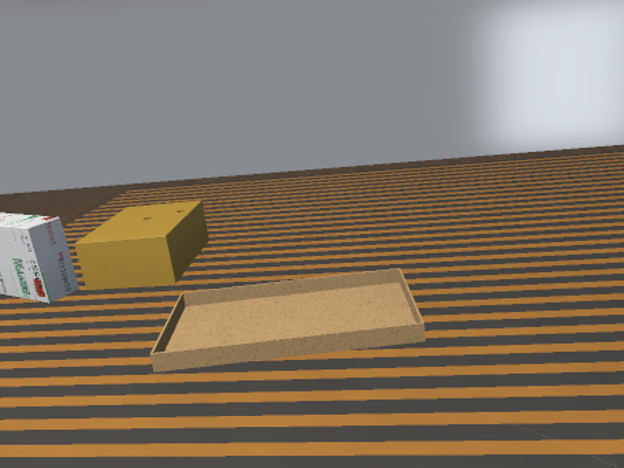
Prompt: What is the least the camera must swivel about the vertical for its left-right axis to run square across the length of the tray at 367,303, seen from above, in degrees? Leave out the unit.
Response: 89

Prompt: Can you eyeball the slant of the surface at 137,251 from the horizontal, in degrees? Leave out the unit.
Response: 90

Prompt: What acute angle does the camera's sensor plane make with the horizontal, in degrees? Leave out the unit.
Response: 72

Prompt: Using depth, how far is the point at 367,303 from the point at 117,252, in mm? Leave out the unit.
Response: 246

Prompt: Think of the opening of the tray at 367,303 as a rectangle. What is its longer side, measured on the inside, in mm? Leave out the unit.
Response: 183

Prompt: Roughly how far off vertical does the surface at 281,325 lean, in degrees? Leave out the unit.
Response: 90

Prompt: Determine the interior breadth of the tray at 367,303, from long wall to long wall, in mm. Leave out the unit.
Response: 99

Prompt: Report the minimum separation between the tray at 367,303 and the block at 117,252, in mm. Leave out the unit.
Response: 62

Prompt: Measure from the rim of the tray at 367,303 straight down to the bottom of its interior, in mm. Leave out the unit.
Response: 12

